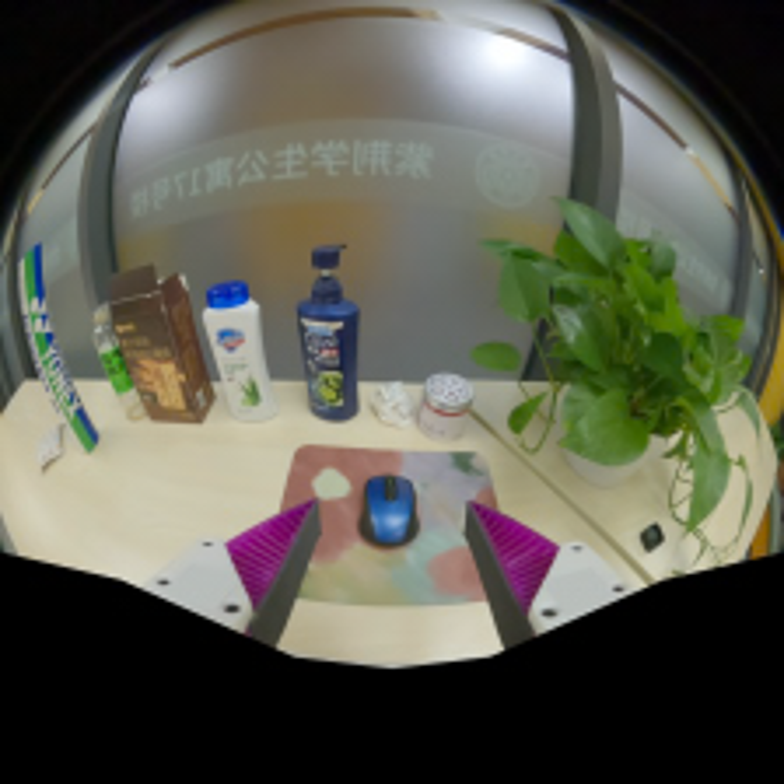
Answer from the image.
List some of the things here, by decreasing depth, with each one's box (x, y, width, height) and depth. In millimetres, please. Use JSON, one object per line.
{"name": "crumpled white tissue", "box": [371, 382, 42, 45], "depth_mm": 440}
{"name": "white round jar", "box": [416, 374, 56, 67], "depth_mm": 396}
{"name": "dark blue pump bottle", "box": [298, 245, 62, 175], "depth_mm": 343}
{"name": "white bottle blue cap", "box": [206, 280, 42, 28], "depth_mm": 312}
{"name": "blue computer mouse", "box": [360, 476, 60, 70], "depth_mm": 298}
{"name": "brown cardboard box", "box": [108, 266, 106, 158], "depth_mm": 295}
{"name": "colorful mouse pad", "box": [280, 444, 217, 162], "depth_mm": 281}

